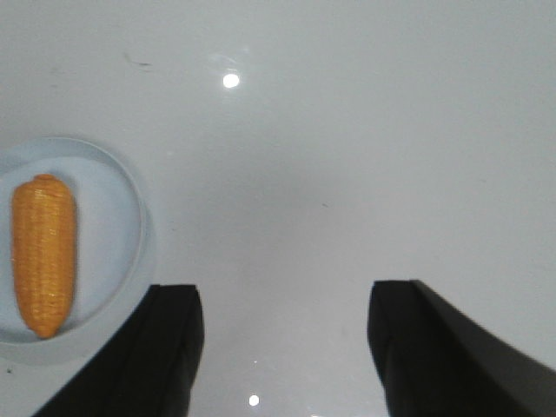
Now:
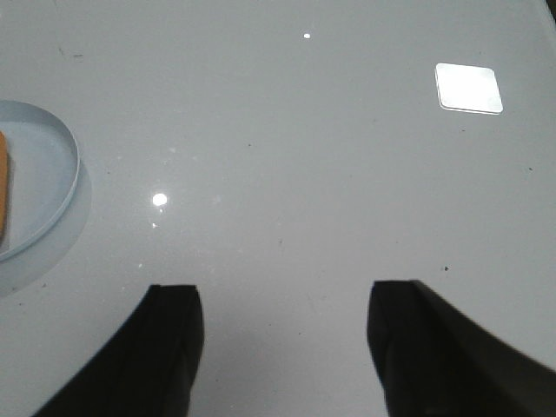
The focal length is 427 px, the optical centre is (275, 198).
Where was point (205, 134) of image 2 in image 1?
[277, 183]
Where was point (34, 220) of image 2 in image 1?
[104, 279]
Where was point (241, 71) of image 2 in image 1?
[324, 92]
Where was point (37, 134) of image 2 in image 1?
[102, 172]
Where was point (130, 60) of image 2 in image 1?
[197, 71]
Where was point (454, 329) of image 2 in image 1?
on the gripper
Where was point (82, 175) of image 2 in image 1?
[148, 228]
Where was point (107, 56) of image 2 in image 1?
[172, 65]
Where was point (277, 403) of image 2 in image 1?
out of view
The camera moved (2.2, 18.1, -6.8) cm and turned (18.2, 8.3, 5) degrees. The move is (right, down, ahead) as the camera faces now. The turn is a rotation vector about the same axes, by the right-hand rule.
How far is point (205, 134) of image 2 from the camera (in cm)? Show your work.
Same point in image 1: (277, 183)
Lens distortion: small
Without the rotation = (277, 183) rotated by (-18.2, -8.3, -5) degrees = (218, 325)
Parallax in y = 325 - 134 = 191 px
Pixels from centre = 325 - 198 = 127 px
Depth = (focal length · move down - pixels from centre · move ahead) / parallax = (427 · 18.1 - 127 · (-6.8)) / 191 = (7728.7 - (-863.6)) / 191 = 8592.3 / 191 = 45.0 cm
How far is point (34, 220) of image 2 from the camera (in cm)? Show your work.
Same point in image 1: (104, 279)
Lens distortion: small
Without the rotation = (104, 279) rotated by (-18.2, -8.3, -5) degrees = (13, 470)
Parallax in y = 470 - 220 = 250 px
Pixels from centre = 470 - 198 = 272 px
Depth = (focal length · move down - pixels from centre · move ahead) / parallax = (427 · 18.1 - 272 · (-6.8)) / 250 = (7728.7 - (-1849.6)) / 250 = 9578.3 / 250 = 38.3 cm
